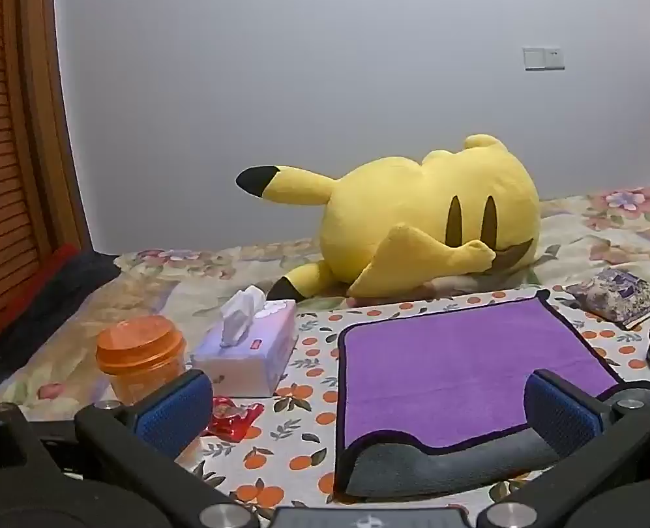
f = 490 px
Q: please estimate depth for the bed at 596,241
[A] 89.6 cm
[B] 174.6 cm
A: A
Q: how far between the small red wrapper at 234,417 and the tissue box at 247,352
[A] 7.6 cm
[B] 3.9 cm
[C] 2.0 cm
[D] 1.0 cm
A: A
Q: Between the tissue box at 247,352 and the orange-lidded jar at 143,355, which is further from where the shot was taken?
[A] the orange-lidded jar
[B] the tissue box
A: B
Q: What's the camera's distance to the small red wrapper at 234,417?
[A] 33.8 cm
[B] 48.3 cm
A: B
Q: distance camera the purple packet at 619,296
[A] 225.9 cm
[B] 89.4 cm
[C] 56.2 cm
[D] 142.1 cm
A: C
